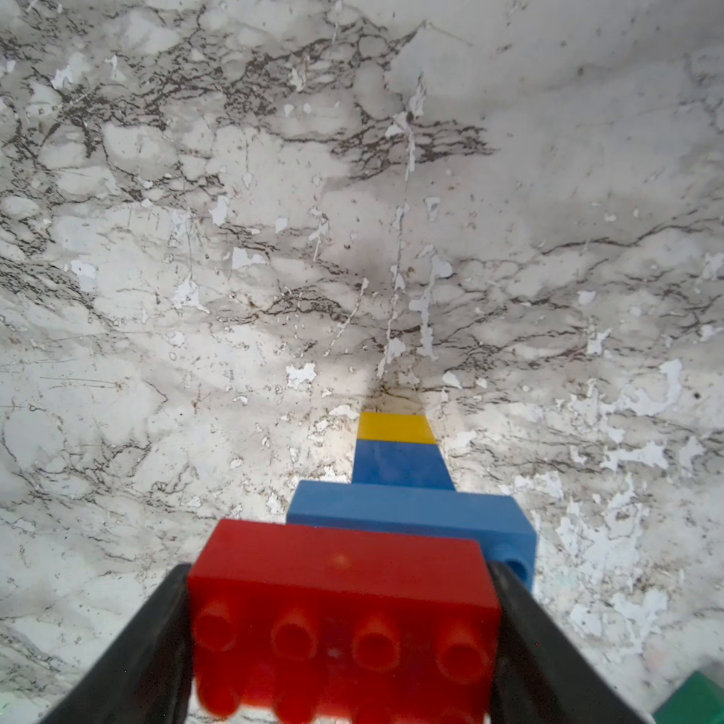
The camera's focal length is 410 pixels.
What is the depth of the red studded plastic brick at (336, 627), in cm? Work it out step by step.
True size ~ 5.7 cm
Edge pixels: (192, 617), (496, 640)
Size in the image = sqrt((496 - 192)**2 + (640 - 617)**2) = 305 px
Depth = focal length * true size / size in the image = 410 * 5.7 / 305 = 7.7 cm
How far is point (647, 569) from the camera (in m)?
0.189
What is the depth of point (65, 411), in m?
0.229
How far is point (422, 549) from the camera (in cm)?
8.6
